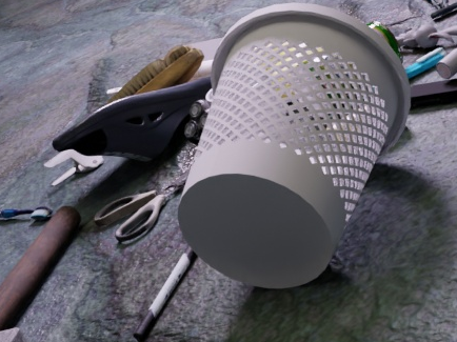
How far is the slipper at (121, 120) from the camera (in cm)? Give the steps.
Edge pixels: (58, 136), (204, 97)
Actual size across the line of sight ≈ 19.6 cm
Apparent size = √((204 − 58)² + (136 − 97)²) = 151 px
Focal length ≈ 970 px
Distance = focal length × actual size / apparent size = 970 × 19.6 / 151 = 125.9 cm
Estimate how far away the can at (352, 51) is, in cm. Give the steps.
Edge pixels: (296, 18), (404, 118)
Actual size across the line of sight ≈ 17.2 cm
Apparent size = √((404 − 296)² + (118 − 18)²) = 147 px
Distance = focal length × actual size / apparent size = 970 × 17.2 / 147 = 113.5 cm
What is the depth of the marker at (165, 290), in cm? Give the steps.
Edge pixels: (192, 251), (136, 339)
Actual size across the line of sight ≈ 9.8 cm
Apparent size = √((192 − 136)² + (339 − 251)²) = 104 px
Distance = focal length × actual size / apparent size = 970 × 9.8 / 104 = 91.4 cm
